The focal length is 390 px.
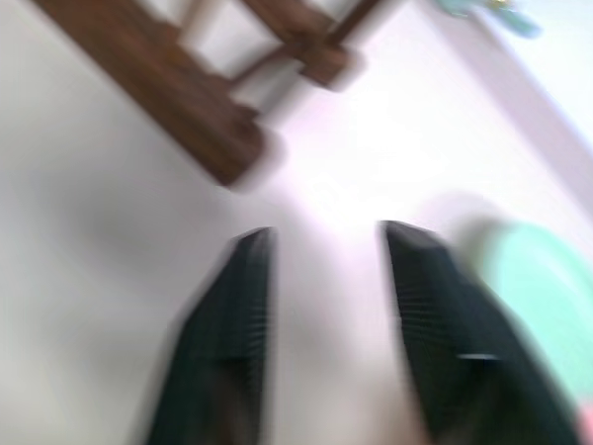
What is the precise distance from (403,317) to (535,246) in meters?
0.268

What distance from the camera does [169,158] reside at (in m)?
0.151

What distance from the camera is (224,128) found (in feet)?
0.484

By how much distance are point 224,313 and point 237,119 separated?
10.2 cm

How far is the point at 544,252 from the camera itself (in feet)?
0.999

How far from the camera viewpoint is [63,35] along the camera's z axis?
135 millimetres

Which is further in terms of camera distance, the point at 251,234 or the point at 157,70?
the point at 157,70

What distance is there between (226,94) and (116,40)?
0.141ft

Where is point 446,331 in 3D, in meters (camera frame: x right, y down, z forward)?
(0.024, 0.018, 0.064)

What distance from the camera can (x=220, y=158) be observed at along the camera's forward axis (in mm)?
150

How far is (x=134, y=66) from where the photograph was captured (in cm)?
13.8

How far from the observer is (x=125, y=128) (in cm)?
14.6

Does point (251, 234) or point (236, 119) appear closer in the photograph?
point (251, 234)

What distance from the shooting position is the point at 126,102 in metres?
0.152

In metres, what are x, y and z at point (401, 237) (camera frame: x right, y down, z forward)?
(0.023, 0.003, 0.087)

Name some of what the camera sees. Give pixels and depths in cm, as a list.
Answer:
- green plate (550, 286): 29.8 cm

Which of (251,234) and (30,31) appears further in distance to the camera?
(30,31)

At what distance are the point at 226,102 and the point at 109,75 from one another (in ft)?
0.143
